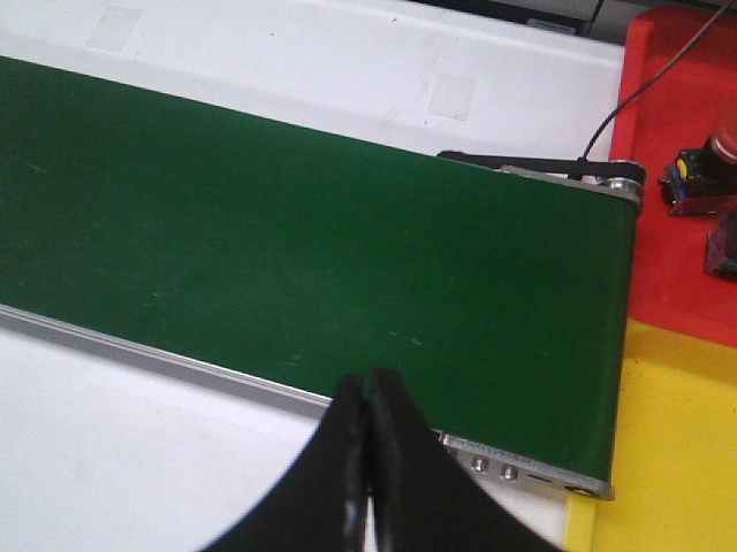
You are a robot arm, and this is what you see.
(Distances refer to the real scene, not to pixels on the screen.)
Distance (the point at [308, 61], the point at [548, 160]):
0.212 meters
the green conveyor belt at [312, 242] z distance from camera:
0.300 meters
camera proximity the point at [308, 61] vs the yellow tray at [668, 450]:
the yellow tray at [668, 450]
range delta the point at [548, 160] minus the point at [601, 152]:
-0.064 meters
